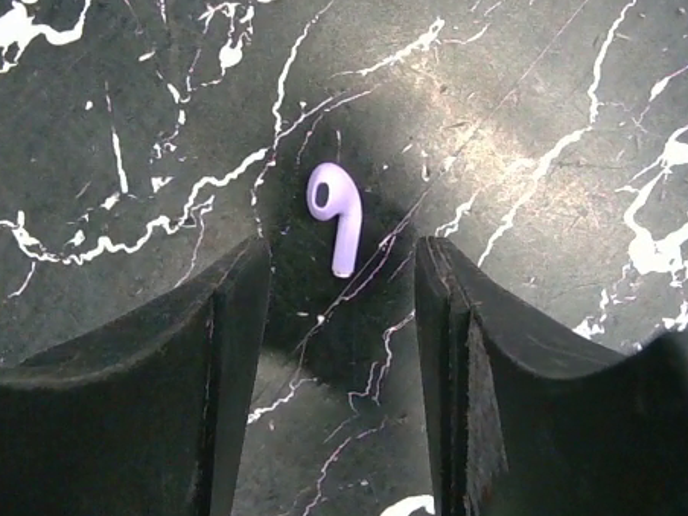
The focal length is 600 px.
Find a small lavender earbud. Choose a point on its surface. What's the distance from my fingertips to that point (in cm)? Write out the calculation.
Where the fingertips would meet: at (341, 246), depth ≈ 14.9 cm
Small lavender earbud: at (340, 203), depth ≈ 17.1 cm
Ahead = object depth − fingertip depth = 17.1 − 14.9 = 2.2 cm
Right of the fingertips ≈ -0.2 cm
Down from the fingertips ≈ -1.0 cm
Straight-line distance = √(ahead² + right² + down²) = √(2.2² + (-0.2)² + (-1.0)²) = 2.4 cm
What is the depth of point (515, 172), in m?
0.172
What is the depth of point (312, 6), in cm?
16.8
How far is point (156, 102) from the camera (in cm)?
17.0
